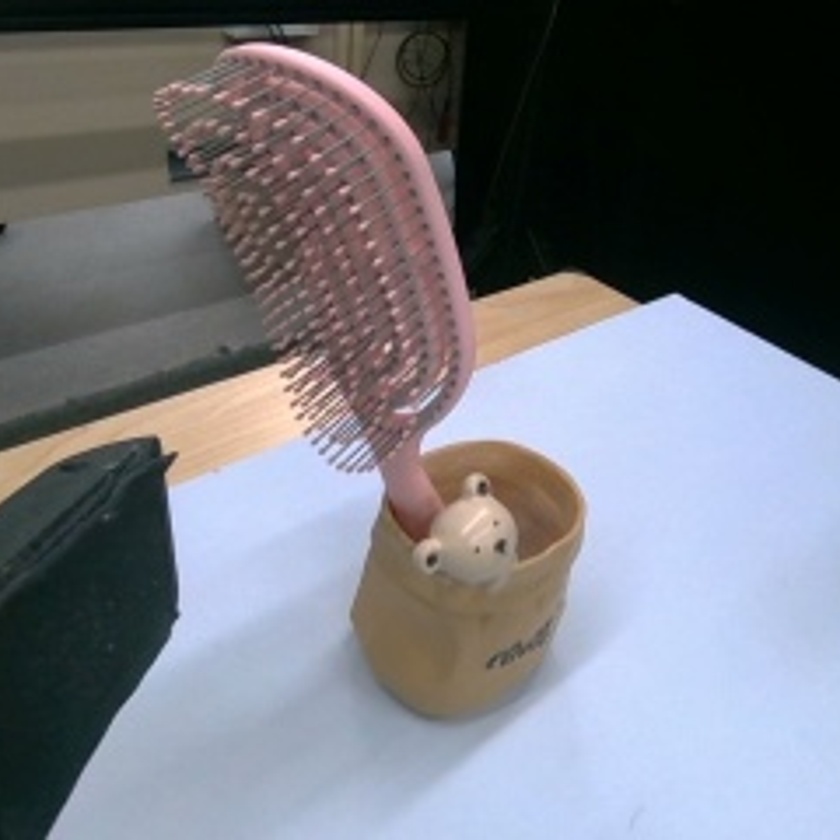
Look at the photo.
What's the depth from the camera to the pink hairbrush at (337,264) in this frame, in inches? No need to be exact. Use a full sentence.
The pink hairbrush at (337,264) has a depth from the camera of 8 in.
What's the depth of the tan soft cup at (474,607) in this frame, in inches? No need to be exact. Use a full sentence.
The tan soft cup at (474,607) has a depth from the camera of 10 in.
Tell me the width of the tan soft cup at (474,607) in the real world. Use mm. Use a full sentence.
To fit around the tan soft cup at (474,607), the fingers should spread 75 mm.
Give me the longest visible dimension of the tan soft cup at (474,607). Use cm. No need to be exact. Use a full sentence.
The longest measurement of the tan soft cup at (474,607) is around 11 cm.
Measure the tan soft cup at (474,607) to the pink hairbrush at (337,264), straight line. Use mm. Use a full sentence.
The direct distance between the tan soft cup at (474,607) and the pink hairbrush at (337,264) works out to 124 mm.
